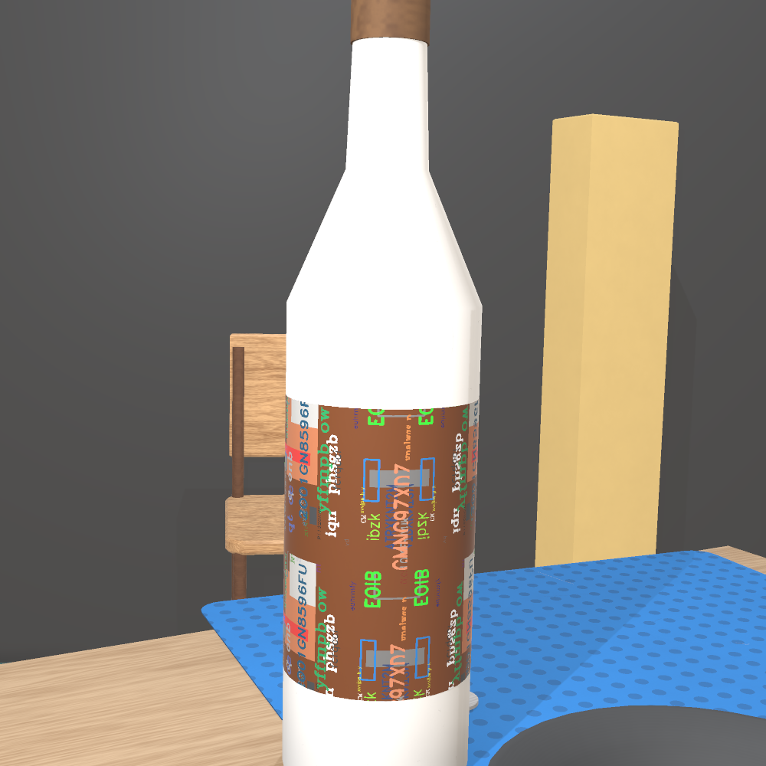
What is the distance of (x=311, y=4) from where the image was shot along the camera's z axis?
267.7cm

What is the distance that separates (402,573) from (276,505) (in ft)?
7.13

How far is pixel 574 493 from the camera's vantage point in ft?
8.56

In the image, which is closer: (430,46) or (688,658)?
(688,658)

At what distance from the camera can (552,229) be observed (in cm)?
263.7

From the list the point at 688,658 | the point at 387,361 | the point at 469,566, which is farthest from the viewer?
the point at 688,658

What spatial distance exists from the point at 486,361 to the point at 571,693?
2.35 metres

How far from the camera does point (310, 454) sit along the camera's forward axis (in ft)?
1.34

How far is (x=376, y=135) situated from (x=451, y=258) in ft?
0.17

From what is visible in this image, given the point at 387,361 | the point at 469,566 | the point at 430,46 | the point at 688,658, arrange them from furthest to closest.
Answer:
the point at 430,46 → the point at 688,658 → the point at 469,566 → the point at 387,361

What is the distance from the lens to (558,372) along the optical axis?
2.64 meters

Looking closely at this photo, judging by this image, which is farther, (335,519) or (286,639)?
(286,639)

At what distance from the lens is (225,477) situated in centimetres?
279.6

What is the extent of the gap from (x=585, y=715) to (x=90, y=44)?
248.8cm

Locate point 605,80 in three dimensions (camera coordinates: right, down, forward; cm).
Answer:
(56.6, -77.1, 280.2)

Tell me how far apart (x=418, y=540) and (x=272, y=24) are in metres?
2.46

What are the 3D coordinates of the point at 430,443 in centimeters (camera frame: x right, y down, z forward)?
(1.7, 2.2, 40.2)

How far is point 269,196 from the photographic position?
8.928 ft

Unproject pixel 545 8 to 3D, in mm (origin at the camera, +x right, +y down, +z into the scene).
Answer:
(408, -937, 2758)

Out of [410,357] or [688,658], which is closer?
[410,357]

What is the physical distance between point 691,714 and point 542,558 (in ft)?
7.58

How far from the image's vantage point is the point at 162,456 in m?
2.77

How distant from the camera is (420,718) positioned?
1.362 ft
